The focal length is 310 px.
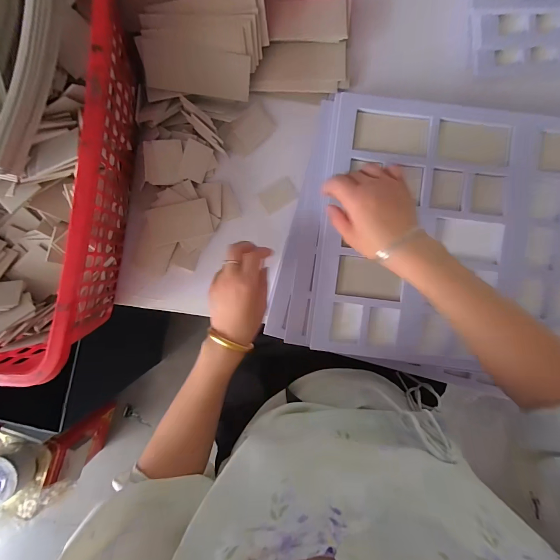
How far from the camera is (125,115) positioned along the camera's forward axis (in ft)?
1.314

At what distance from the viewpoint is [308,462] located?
0.261 meters

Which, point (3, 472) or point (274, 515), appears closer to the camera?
point (274, 515)

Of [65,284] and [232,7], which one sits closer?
[65,284]

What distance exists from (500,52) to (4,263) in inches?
28.37

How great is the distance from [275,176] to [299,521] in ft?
1.367

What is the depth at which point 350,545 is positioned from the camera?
7.74 inches

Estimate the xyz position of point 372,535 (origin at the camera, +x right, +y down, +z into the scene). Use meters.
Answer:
(0.061, 0.169, 0.202)

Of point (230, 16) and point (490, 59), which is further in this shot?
point (490, 59)

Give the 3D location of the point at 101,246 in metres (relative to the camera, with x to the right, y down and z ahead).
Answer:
(-0.225, -0.043, 0.387)

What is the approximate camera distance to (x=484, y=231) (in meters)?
0.413

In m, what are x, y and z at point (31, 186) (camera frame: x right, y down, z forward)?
(-0.280, -0.106, 0.347)

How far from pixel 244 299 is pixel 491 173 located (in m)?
0.374

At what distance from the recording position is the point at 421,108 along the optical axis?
412mm

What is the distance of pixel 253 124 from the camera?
46.1cm

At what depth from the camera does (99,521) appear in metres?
0.285

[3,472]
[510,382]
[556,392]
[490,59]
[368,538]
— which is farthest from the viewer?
[3,472]

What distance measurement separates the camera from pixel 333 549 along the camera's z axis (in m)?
0.192

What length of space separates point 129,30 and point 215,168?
0.631ft

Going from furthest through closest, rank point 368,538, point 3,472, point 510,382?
point 3,472 → point 510,382 → point 368,538

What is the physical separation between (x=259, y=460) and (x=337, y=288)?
9.24 inches

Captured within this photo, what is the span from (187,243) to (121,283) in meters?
0.119

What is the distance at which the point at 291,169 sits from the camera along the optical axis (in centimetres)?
46.7
